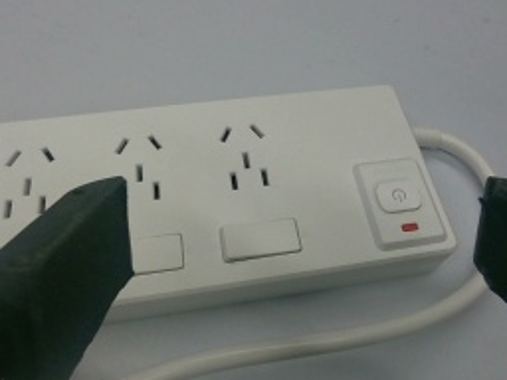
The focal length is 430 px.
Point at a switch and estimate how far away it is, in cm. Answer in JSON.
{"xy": [262, 238], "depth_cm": 16.4}
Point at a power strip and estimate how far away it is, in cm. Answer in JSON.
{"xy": [286, 206], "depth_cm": 17.2}
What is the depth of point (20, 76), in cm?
23.2
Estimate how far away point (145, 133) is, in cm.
18.7
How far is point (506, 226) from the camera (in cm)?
8.7
